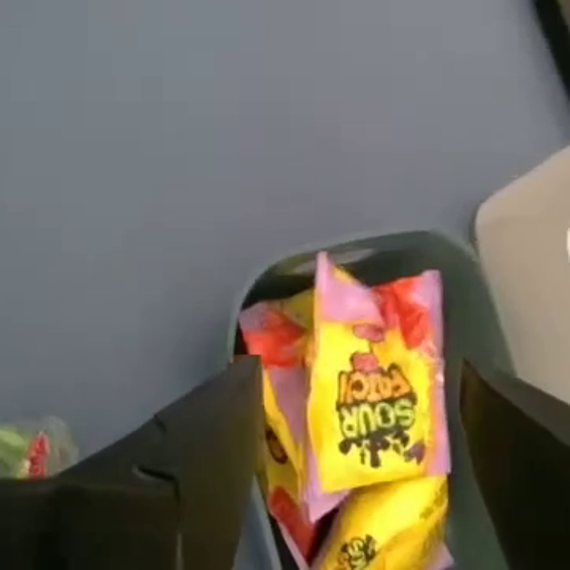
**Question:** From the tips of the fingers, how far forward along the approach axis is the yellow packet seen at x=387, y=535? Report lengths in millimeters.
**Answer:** 39 millimeters.

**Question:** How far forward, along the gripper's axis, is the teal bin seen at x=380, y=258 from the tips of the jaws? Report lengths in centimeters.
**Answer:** 8.5 centimeters.

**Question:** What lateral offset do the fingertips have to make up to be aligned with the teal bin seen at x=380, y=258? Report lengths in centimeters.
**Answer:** 1.2 centimeters to the right.

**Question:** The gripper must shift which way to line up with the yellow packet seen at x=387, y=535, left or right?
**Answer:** Right.

